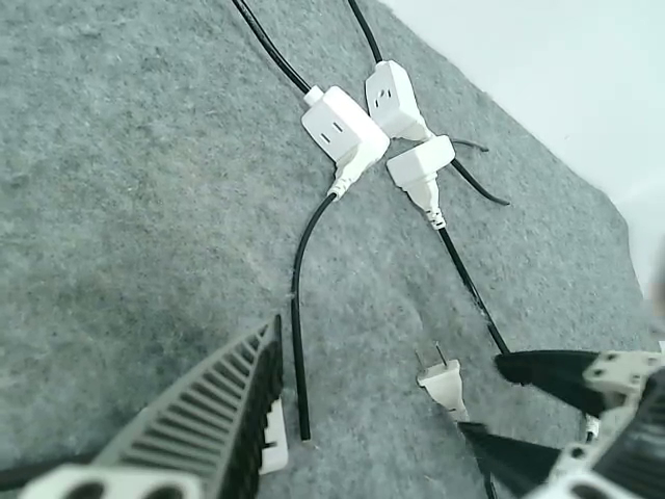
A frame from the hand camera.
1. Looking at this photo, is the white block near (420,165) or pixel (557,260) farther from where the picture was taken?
pixel (557,260)
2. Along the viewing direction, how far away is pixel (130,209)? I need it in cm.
18.9 centimetres
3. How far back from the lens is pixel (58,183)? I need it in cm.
17.4 centimetres
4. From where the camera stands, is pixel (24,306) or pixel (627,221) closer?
pixel (24,306)
